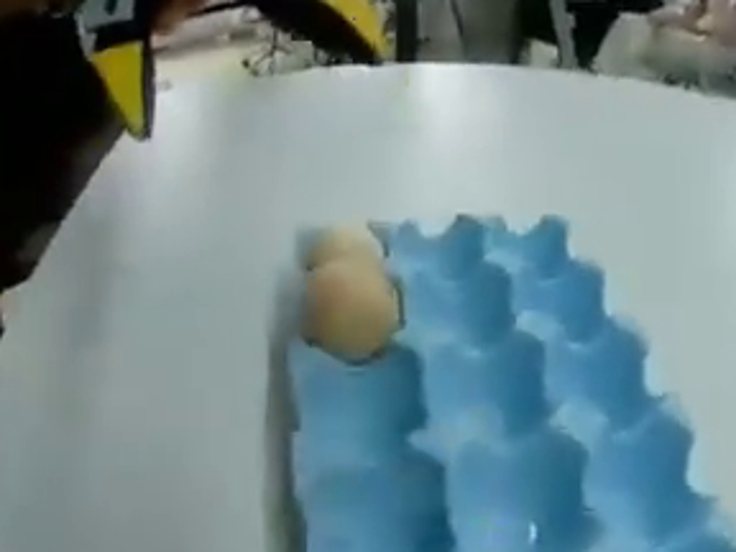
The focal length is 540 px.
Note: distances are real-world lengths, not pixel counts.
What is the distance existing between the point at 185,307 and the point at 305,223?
0.319 feet

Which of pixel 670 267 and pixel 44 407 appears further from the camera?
pixel 670 267

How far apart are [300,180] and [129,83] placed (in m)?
0.212

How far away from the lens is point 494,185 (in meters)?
0.377

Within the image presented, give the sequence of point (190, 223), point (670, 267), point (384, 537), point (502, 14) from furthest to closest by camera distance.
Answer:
point (502, 14) → point (190, 223) → point (670, 267) → point (384, 537)

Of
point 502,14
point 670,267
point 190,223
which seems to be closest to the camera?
point 670,267

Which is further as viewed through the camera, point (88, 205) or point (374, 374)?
point (88, 205)

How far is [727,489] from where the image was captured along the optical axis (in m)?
0.180

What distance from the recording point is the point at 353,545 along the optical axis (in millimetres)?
150

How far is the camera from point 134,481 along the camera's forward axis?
0.653ft

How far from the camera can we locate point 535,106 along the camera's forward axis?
521mm

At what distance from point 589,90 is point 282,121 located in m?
0.355

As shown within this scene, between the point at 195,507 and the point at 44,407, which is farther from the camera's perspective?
the point at 44,407

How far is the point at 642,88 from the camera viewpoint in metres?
0.617

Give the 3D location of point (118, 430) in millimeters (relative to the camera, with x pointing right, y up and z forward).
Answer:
(-116, -65, 221)

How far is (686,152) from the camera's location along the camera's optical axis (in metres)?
0.455

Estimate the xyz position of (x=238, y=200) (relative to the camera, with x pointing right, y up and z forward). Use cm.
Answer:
(-9.1, 5.6, 37.5)

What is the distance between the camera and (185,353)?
0.257m

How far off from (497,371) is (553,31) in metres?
2.334

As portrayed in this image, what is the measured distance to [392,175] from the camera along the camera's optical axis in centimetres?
39.3

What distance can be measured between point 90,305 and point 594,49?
2425 millimetres

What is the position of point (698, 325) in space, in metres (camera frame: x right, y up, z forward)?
(0.184, -0.019, 0.260)

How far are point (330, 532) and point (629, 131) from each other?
0.485m
